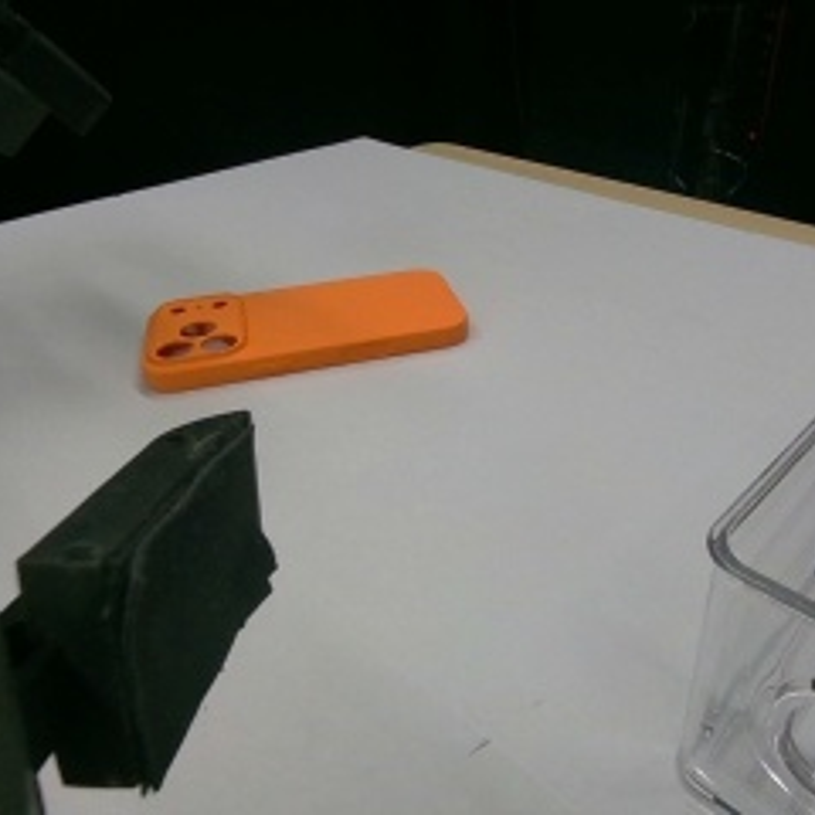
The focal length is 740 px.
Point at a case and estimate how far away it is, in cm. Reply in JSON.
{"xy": [297, 327], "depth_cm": 35.2}
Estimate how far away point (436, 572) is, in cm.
23.2
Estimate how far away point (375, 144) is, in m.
0.68
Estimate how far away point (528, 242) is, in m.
0.47
